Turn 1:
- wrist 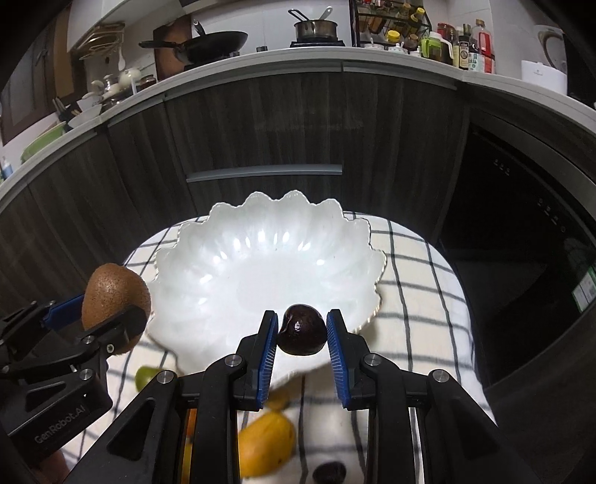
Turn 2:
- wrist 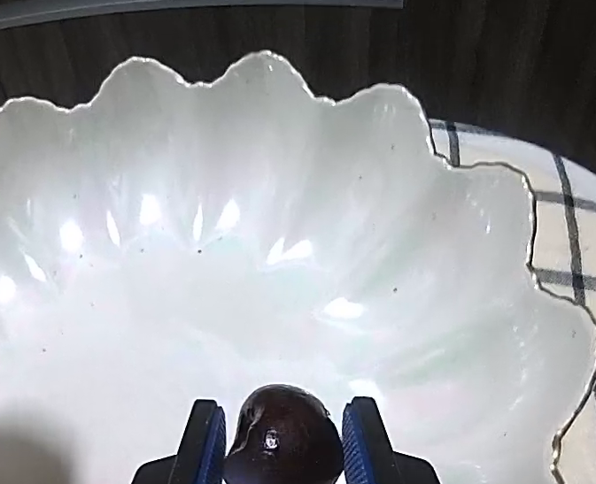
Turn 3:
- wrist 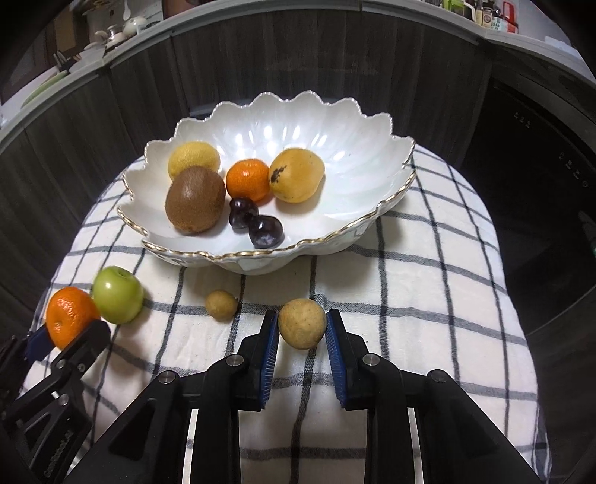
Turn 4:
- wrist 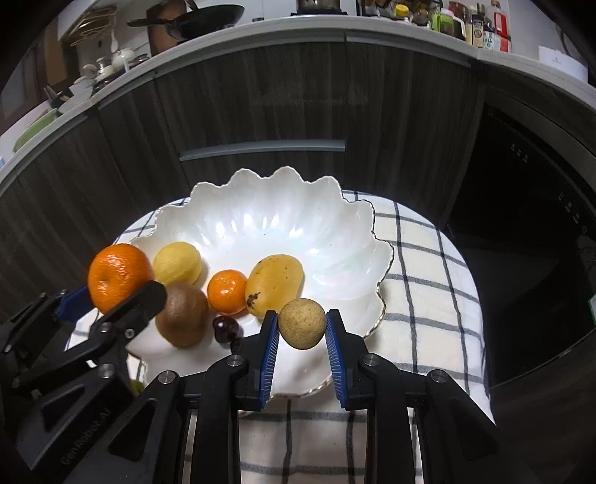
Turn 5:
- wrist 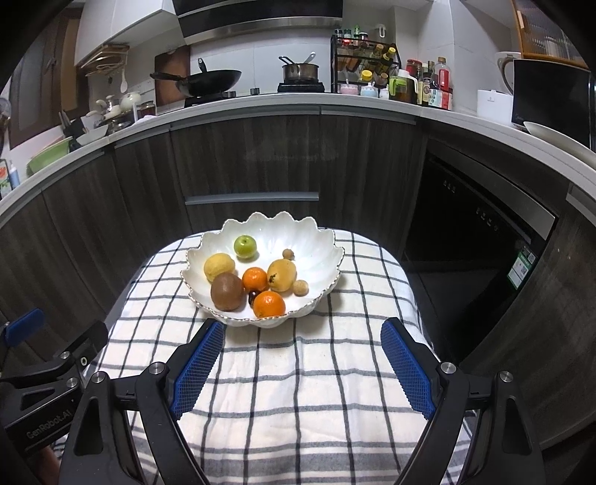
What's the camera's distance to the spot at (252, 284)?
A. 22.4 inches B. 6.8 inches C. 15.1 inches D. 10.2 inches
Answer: C. 15.1 inches
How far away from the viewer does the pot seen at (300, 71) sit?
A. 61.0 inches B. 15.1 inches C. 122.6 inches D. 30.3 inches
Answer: D. 30.3 inches
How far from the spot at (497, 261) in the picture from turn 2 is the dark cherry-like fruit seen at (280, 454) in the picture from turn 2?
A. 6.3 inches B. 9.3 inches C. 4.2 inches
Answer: C. 4.2 inches
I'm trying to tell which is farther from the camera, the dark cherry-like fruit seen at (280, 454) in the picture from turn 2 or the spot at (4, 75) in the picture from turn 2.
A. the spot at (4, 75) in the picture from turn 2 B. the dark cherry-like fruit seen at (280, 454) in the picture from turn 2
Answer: A. the spot at (4, 75) in the picture from turn 2
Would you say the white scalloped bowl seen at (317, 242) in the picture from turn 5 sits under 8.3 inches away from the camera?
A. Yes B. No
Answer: B. No
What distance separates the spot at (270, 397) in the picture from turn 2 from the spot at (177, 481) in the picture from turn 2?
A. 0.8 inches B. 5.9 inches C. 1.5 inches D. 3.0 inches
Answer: C. 1.5 inches
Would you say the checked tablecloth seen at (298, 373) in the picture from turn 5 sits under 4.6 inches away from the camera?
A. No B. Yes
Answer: A. No
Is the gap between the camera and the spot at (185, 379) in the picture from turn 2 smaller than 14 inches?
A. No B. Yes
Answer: B. Yes
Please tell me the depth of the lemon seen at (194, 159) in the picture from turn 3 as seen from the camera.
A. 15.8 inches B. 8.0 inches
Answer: B. 8.0 inches
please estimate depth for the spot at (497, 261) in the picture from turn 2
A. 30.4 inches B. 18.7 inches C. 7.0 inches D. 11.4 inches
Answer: C. 7.0 inches
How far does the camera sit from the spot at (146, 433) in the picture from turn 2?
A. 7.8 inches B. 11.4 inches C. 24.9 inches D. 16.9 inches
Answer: A. 7.8 inches
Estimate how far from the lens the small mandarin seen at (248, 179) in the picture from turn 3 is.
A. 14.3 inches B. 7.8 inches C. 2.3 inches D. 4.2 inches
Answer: B. 7.8 inches
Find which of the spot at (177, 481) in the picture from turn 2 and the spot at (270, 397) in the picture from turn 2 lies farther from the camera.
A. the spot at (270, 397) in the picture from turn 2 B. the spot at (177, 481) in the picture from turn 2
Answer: A. the spot at (270, 397) in the picture from turn 2
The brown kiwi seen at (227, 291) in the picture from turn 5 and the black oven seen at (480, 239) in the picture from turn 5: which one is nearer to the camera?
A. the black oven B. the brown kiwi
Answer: B. the brown kiwi
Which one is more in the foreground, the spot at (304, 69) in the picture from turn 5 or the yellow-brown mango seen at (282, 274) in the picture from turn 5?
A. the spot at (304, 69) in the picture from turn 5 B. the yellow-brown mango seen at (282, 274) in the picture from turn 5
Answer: B. the yellow-brown mango seen at (282, 274) in the picture from turn 5
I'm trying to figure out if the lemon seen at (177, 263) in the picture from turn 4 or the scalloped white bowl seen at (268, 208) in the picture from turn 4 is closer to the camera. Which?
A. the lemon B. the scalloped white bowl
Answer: A. the lemon
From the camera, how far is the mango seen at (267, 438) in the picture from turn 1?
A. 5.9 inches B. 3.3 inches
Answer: A. 5.9 inches
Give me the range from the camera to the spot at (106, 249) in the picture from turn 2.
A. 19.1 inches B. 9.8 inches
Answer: B. 9.8 inches
